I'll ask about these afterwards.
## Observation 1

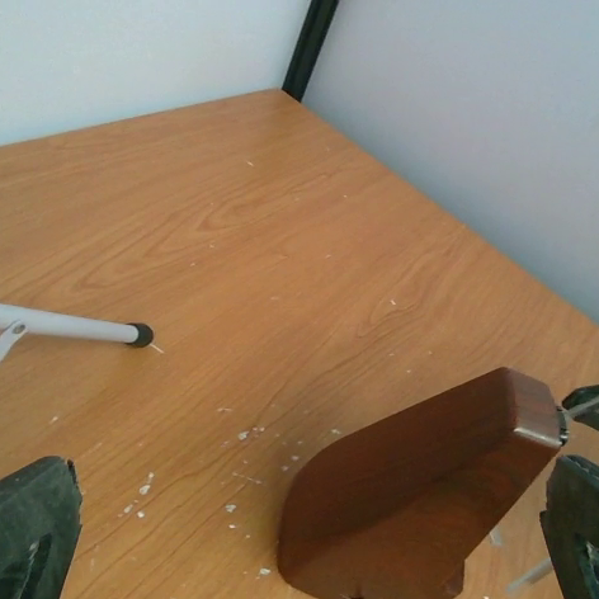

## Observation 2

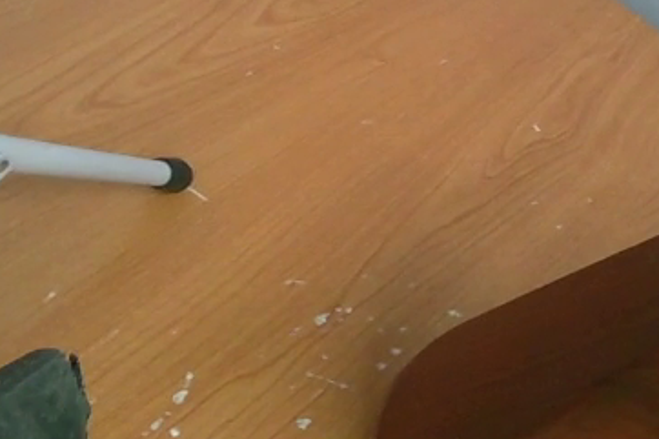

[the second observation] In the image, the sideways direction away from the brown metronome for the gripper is left.
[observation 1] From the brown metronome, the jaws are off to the left as seen in the photo.
